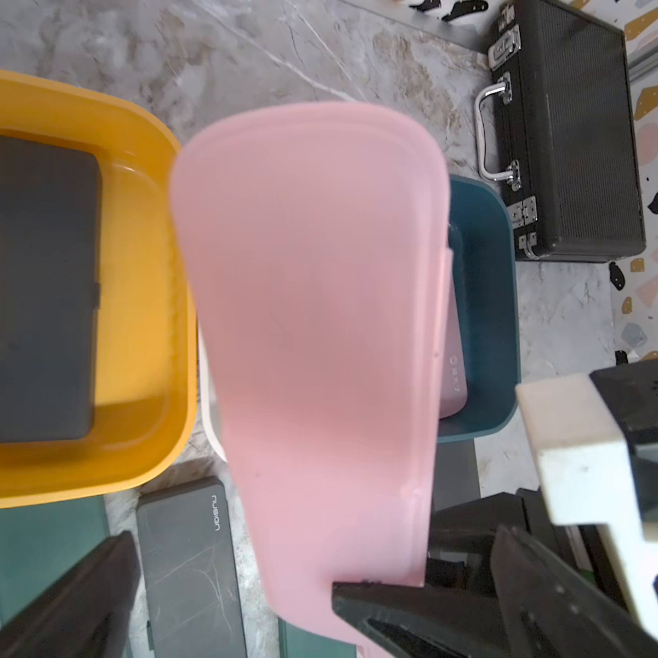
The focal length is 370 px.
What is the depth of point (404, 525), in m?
0.131
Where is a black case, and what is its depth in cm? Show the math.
Pixel: (38, 234)
Endpoints: (30, 441), (44, 144)
Apparent size = sqrt((44 - 30)^2 + (441 - 144)^2) = 297 px
True size: about 19.0 cm
Distance = focal length * true size / apparent size = 370 * 19.0 / 297 = 23.7 cm
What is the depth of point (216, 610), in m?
0.296
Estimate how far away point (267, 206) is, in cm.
9.2
